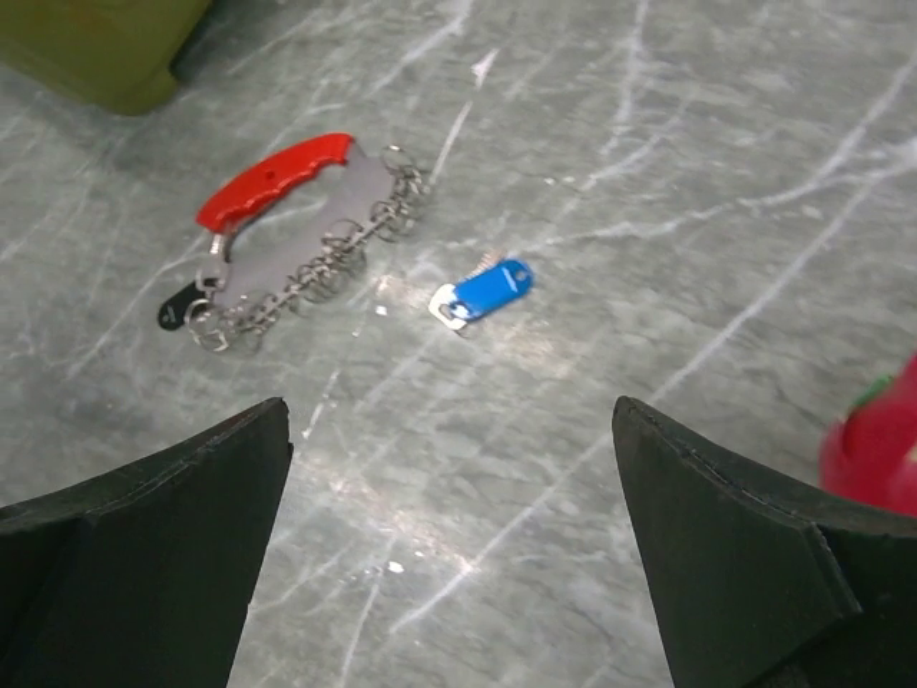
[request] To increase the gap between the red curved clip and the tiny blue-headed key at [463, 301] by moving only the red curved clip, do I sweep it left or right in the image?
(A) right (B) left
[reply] (B) left
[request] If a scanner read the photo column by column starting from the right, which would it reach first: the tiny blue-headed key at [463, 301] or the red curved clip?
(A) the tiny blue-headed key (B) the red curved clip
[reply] (A) the tiny blue-headed key
